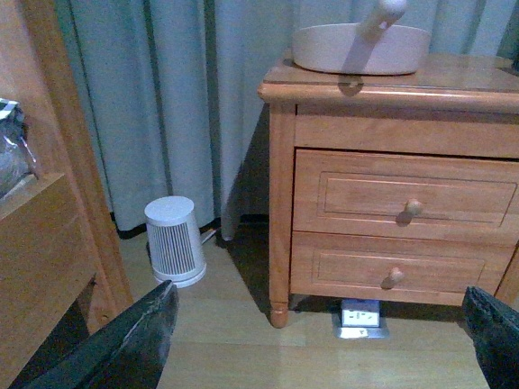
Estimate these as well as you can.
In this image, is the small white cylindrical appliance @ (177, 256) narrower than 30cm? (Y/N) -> Y
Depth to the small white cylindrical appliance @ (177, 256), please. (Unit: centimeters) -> 83.4
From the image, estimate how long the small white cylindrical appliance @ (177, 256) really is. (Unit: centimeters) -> 21.9
